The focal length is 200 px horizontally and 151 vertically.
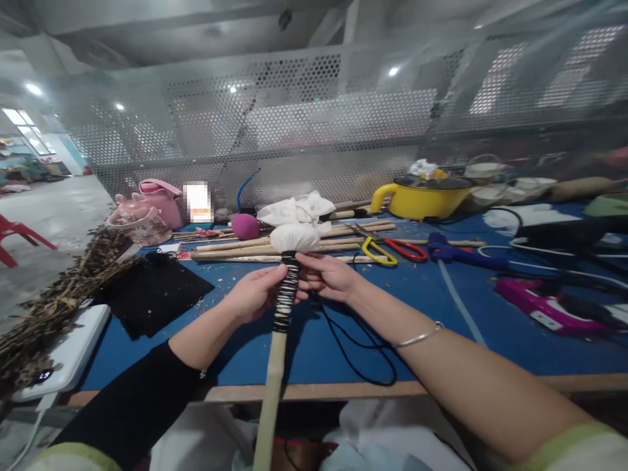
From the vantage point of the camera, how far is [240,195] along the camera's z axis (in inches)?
24.32

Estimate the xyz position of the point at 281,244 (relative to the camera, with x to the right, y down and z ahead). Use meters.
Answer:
(-0.049, 0.018, 0.310)

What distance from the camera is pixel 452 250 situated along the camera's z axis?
0.518 m

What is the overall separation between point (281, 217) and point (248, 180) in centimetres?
20.1

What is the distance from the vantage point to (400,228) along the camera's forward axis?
0.643 m

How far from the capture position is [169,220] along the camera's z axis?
0.542 meters

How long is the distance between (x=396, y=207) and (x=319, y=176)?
0.252 metres

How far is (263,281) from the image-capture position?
270 millimetres

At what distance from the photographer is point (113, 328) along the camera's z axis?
0.846 feet

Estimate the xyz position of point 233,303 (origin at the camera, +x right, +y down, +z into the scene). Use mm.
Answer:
(-99, 114, 240)

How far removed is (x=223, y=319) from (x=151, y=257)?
0.340 metres

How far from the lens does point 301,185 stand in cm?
67.6

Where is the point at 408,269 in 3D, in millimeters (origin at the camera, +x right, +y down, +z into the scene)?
(175, 90, 480)

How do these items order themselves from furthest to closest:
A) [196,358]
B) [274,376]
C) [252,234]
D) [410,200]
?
[410,200]
[252,234]
[274,376]
[196,358]

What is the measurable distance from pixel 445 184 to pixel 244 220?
54.5cm

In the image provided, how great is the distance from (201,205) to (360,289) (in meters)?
0.550

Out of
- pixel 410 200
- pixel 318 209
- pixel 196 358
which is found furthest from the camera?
pixel 410 200

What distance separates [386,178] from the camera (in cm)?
73.5

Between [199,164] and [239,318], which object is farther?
[199,164]

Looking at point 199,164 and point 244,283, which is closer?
point 244,283

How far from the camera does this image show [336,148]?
61.0cm

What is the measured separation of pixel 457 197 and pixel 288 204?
0.429 meters

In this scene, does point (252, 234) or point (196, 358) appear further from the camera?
point (252, 234)
